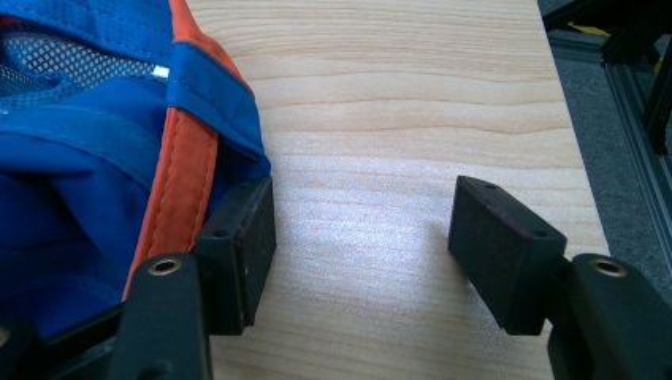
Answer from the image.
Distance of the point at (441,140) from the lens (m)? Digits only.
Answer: 0.129
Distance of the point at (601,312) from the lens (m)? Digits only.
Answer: 0.053
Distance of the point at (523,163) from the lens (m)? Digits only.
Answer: 0.124
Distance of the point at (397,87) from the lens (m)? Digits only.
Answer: 0.141
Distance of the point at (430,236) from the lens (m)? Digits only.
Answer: 0.112
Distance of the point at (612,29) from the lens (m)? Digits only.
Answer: 1.392
